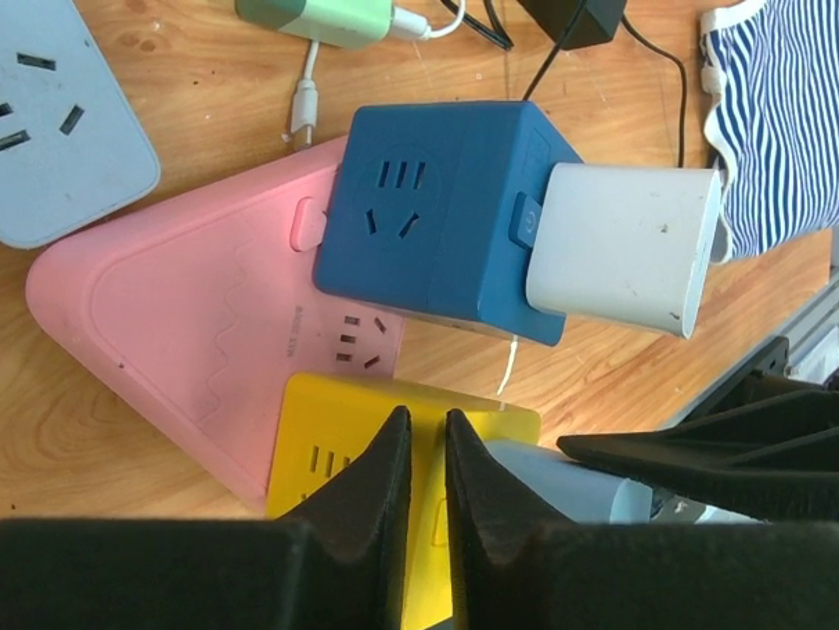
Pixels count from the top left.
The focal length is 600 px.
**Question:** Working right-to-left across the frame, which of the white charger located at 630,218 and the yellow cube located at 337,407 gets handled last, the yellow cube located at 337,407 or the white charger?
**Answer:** the yellow cube

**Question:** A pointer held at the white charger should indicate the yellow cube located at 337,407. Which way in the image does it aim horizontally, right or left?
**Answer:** left

